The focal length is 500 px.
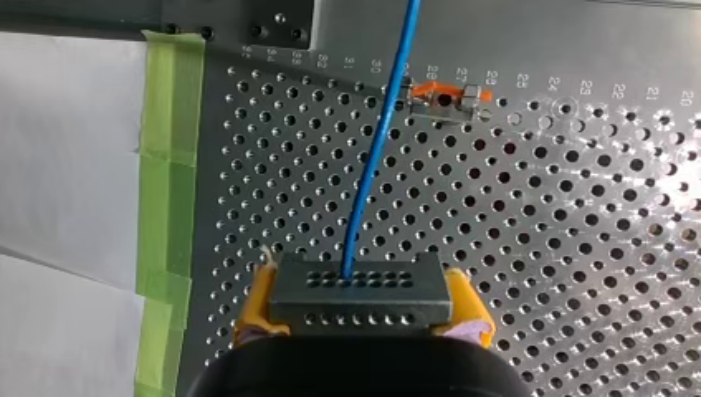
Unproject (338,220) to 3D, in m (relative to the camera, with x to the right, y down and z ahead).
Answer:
(-0.011, 0.006, 0.379)

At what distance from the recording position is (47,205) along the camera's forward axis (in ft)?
1.455

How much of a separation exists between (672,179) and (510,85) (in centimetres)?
12.0

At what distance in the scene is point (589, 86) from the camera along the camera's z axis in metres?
0.325

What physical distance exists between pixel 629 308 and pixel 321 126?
250mm

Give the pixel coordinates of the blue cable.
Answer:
(376, 149)

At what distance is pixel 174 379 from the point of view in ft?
1.432

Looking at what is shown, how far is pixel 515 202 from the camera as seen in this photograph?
13.67 inches

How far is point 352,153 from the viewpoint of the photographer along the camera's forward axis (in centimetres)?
36.8

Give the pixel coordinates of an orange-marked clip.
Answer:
[443,98]

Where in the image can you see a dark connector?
[359,286]

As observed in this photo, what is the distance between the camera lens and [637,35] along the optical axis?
314 millimetres

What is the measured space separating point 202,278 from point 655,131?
0.349 metres

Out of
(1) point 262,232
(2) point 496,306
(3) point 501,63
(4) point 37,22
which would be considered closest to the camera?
(3) point 501,63

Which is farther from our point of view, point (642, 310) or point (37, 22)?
point (37, 22)

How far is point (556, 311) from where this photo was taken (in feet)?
1.158

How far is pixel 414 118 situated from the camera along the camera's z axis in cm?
35.3

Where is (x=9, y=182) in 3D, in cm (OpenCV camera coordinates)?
(-31.1, -2.7, 45.1)

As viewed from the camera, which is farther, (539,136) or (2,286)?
(2,286)

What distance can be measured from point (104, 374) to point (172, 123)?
0.794 ft
